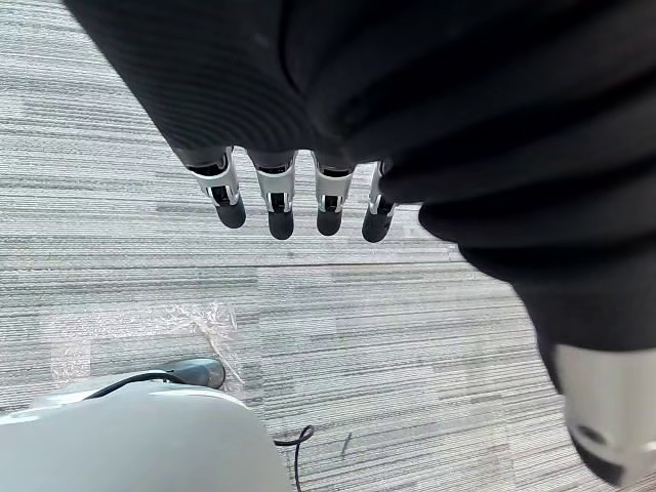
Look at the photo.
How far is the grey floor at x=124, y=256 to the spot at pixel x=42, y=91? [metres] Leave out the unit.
0.321
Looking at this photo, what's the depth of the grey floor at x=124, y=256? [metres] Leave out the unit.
0.538
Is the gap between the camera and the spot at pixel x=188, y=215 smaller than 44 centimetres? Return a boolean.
false
